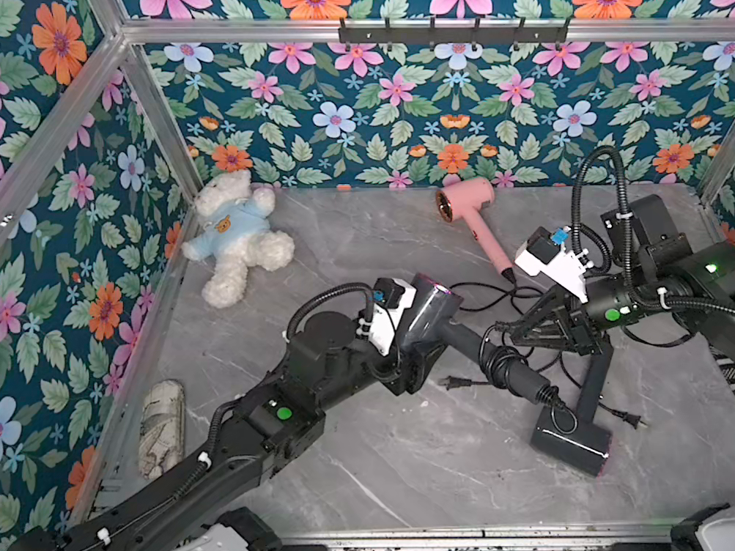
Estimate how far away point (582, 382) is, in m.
0.925
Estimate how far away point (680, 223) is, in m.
1.236
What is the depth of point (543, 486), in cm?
83.1
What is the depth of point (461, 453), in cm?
86.6
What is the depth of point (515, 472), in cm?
84.8
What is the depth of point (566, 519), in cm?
80.4
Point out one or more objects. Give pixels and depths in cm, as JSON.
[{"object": "white teddy bear blue shirt", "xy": [233, 214], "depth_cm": 106.7}]
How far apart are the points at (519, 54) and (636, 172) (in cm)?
42.2
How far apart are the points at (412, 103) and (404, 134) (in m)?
0.080
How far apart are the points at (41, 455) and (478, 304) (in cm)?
73.9
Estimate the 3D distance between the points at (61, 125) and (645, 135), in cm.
107.2
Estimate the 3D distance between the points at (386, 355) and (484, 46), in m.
0.619
